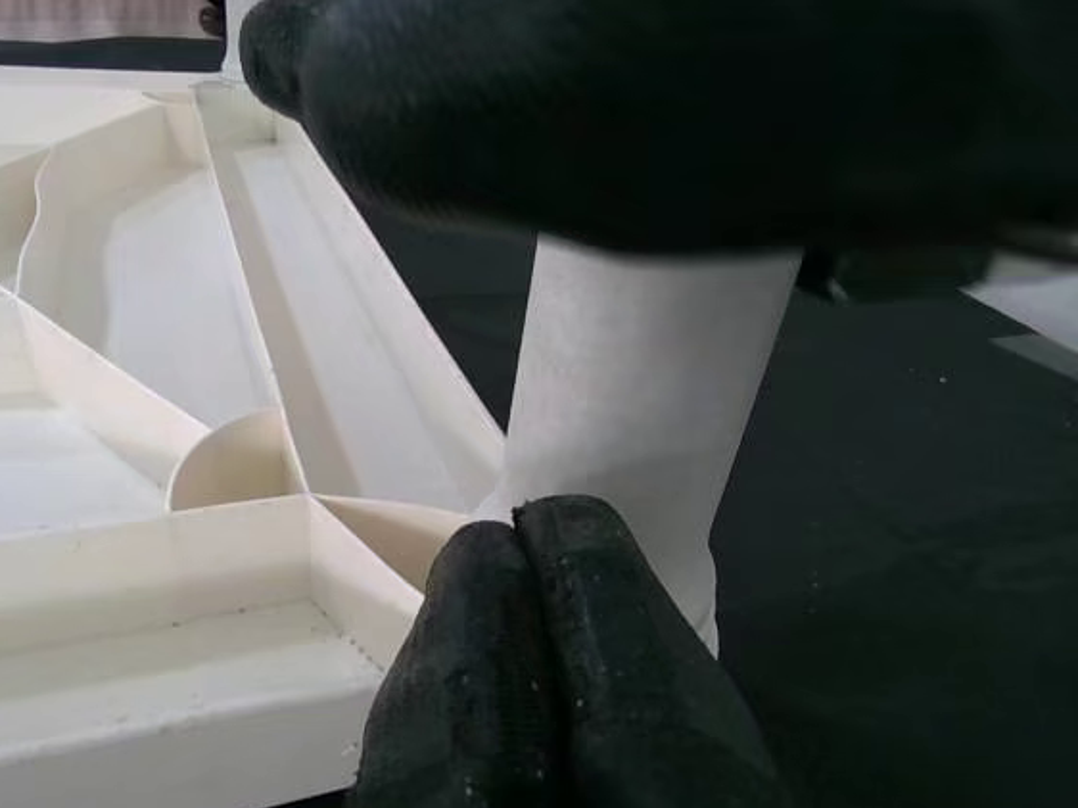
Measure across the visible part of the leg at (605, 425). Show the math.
True span ≈ 3.2 cm
Endpoints: (513, 406), (735, 452)
Span in pixels = √((735 - 513)² + (452 - 406)²) = 227 px
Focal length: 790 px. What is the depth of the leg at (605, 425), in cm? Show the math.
Distance from the camera = focal length · true span / span in pixels = 790 · 3.2 / 227 = 11.1 cm
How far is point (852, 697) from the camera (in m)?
0.201
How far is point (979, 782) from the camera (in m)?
0.185
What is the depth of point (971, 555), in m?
0.255
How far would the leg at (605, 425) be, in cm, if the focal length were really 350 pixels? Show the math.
Distance from the camera = focal length · true span / span in pixels = 350 · 3.2 / 227 = 4.9 cm
